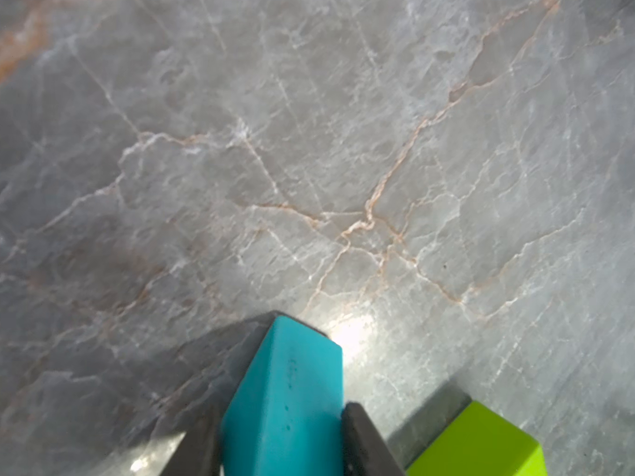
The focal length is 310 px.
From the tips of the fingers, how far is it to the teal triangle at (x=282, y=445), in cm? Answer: 1.9
